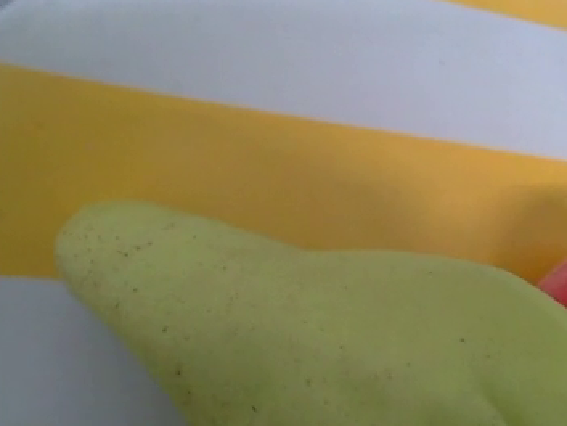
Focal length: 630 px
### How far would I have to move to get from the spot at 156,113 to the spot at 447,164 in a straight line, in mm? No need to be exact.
60

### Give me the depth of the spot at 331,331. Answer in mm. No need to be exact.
80

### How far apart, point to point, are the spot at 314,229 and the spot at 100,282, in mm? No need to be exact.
44

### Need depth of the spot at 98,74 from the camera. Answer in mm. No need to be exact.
112

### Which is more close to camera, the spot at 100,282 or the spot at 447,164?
spot at 100,282

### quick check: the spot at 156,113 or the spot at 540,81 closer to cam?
spot at 156,113

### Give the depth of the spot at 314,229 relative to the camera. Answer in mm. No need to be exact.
126

